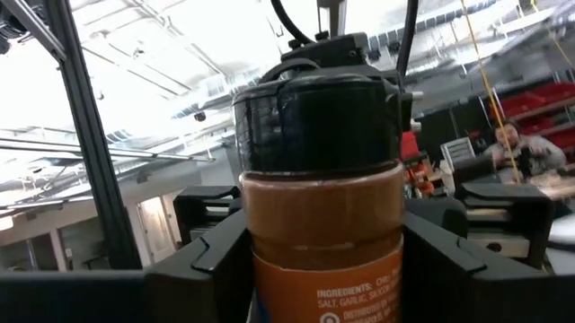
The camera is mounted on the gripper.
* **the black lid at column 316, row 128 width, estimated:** 2.1 cm
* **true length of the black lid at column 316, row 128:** 4.1 cm
